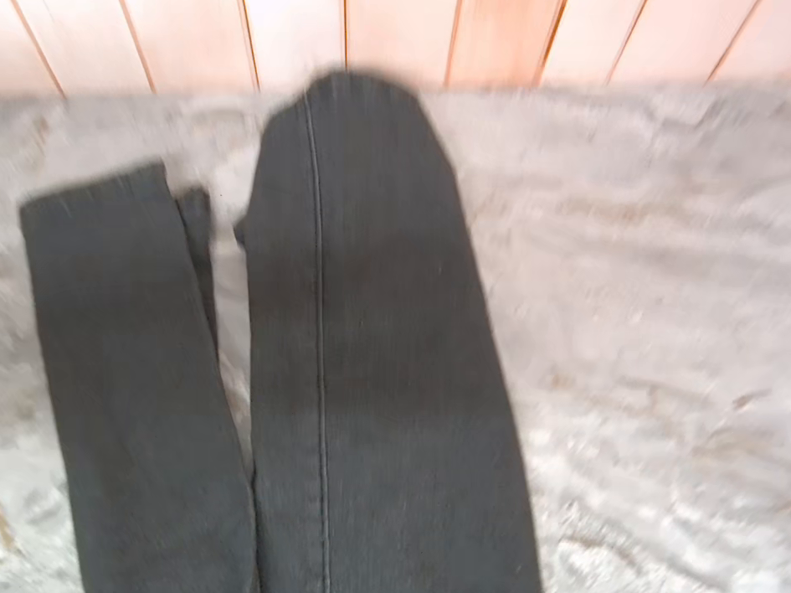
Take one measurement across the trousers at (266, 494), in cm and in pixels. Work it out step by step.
Physical size ≈ 23.4 cm
Edge pixels: (74, 526), (520, 453)
Size in pixels = √((520 - 74)² + (526 - 453)²) = 452 px
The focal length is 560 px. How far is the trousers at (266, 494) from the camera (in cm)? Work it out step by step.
Depth = focal length · physical size / size in pixels = 560 · 23.4 / 452 = 29.0 cm
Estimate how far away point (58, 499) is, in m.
0.306
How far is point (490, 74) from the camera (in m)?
0.387
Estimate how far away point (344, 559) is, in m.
0.270
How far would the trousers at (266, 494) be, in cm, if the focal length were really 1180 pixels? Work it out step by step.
Depth = focal length · physical size / size in pixels = 1180 · 23.4 / 452 = 61.1 cm
